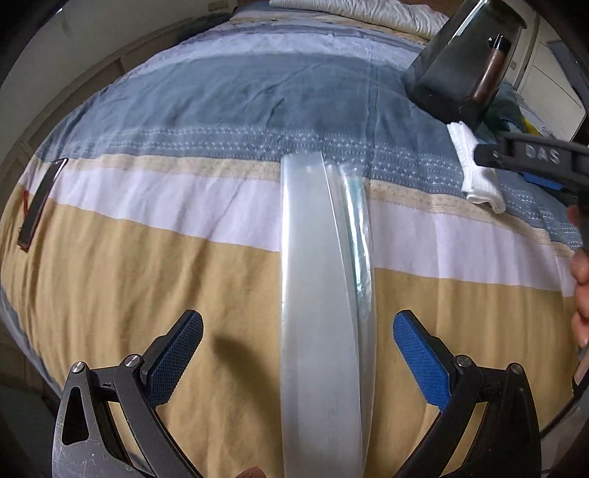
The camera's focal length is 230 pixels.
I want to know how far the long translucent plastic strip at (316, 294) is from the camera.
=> 12.2 cm
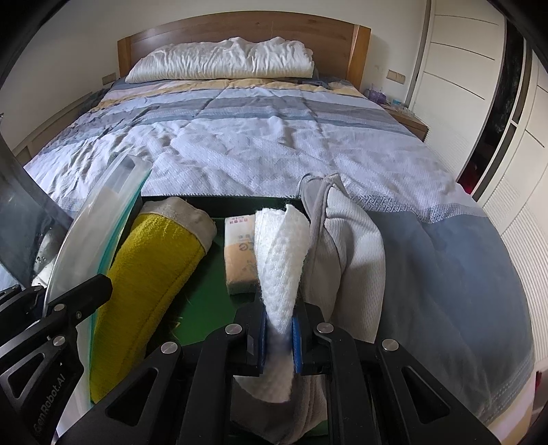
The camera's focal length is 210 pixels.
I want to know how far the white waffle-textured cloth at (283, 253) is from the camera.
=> 10.9 cm
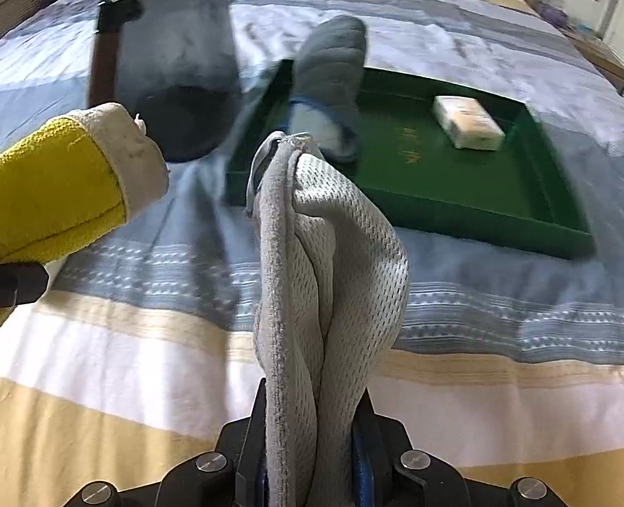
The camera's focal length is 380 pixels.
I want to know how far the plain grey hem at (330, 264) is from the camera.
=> 11.7 cm
